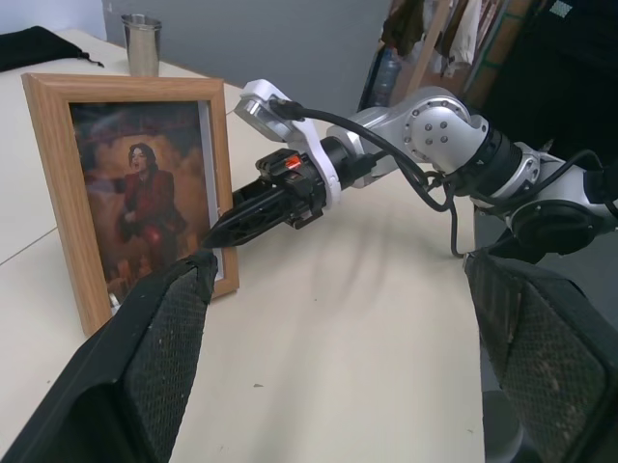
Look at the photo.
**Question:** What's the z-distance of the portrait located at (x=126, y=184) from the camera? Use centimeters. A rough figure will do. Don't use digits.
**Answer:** twenty-four centimetres

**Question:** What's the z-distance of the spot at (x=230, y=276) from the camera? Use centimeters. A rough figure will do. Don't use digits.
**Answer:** thirty centimetres

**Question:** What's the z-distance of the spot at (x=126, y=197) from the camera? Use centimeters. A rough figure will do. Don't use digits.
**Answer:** twenty-four centimetres

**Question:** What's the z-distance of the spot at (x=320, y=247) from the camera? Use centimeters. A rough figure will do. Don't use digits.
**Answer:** thirty-nine centimetres

